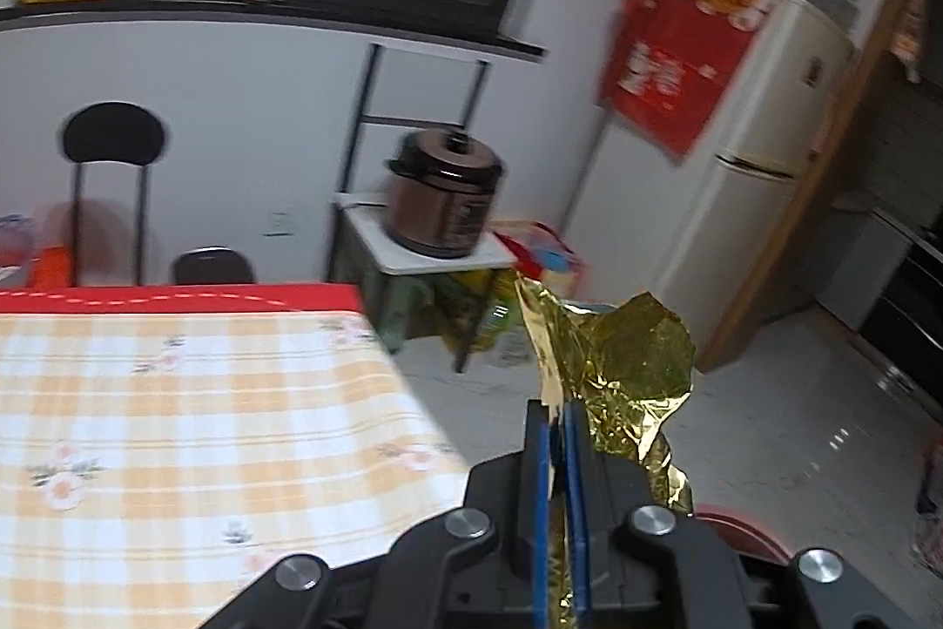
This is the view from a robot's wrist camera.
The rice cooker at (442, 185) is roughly 25.2 centimeters across.
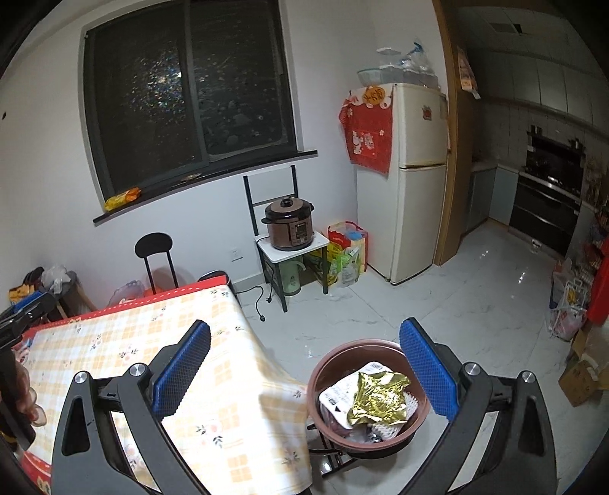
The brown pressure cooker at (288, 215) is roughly 27.2 centimeters across.
